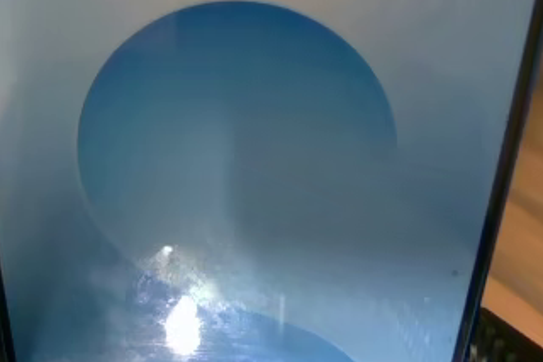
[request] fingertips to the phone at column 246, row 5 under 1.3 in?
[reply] no
